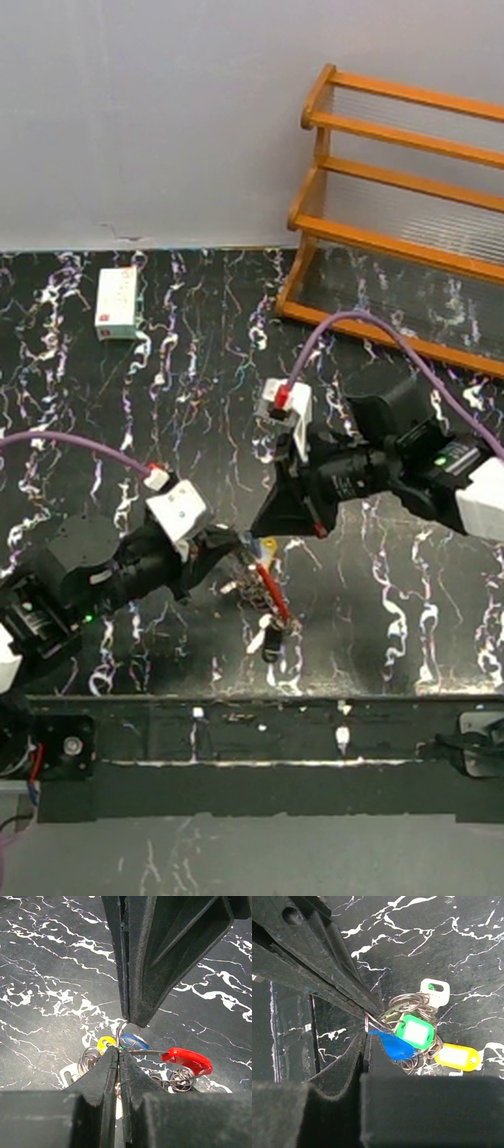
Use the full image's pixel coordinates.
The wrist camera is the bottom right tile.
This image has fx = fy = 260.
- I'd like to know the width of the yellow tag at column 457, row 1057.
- 2.2 centimeters
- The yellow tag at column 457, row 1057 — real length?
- 4.0 centimeters
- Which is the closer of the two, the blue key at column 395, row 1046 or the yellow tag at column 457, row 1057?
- The blue key
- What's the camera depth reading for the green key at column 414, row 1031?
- 18.4 centimeters
